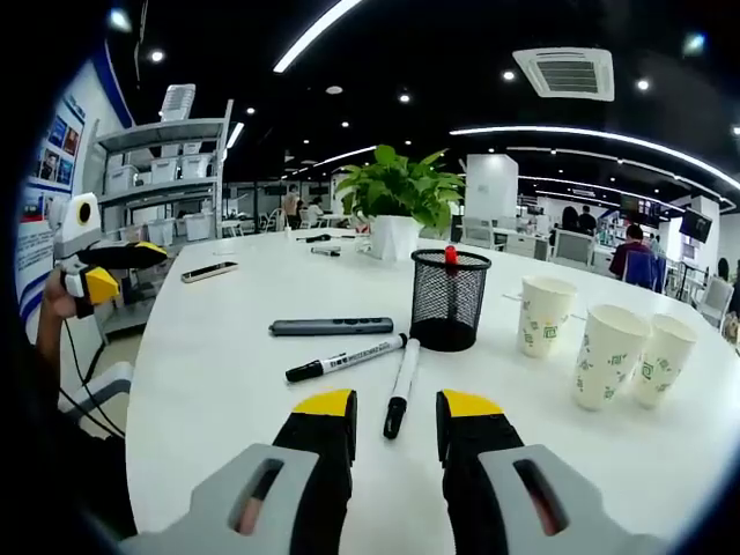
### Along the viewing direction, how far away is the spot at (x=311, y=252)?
About 80 cm.

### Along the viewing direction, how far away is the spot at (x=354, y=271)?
About 58 cm.

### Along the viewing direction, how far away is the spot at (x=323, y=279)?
About 50 cm.

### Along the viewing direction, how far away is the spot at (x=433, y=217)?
About 63 cm.

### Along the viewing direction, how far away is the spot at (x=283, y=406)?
About 16 cm.

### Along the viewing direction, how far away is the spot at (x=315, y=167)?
About 484 cm.

